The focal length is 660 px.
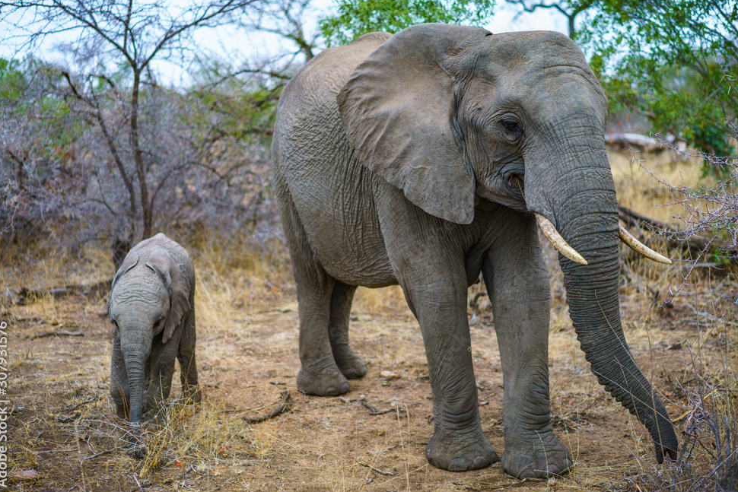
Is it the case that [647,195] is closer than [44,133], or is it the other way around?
[44,133]

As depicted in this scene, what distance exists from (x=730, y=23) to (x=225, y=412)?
5886mm

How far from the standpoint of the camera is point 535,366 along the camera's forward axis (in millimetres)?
4112

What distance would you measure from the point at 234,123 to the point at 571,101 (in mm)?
7338

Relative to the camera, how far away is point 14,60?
7268 millimetres

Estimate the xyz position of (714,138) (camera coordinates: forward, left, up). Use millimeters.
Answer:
(10452, -5486, 1715)

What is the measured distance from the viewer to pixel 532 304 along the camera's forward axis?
417cm

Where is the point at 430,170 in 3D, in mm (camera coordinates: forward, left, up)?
(3984, -371, 457)

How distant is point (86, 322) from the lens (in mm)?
7825

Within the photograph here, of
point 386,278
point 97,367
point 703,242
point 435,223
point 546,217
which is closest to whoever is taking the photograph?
point 546,217

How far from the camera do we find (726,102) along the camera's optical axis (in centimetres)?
715

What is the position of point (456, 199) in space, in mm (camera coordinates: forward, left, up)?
(3917, -519, 277)

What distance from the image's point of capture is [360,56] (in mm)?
5342

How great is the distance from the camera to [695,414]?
3549mm

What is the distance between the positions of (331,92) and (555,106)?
2.25 m

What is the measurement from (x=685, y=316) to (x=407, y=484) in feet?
15.5

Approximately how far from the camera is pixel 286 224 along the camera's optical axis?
6136mm

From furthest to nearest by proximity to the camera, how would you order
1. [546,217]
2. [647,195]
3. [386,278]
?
[647,195]
[386,278]
[546,217]

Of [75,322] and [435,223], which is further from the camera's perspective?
[75,322]

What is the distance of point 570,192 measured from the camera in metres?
3.34

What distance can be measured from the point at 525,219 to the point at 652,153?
48.3 feet

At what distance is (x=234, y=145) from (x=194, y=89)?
102 cm

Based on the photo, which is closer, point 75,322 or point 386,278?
point 386,278
